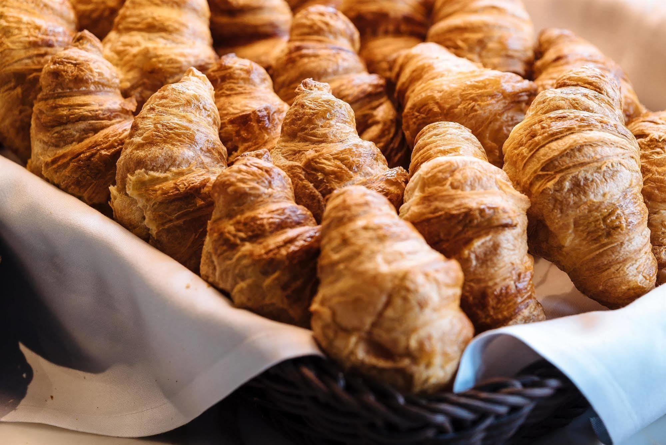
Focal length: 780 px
[request] the croissant @ 584,187, width
(in millimetres) Just the number.
[reply] 53
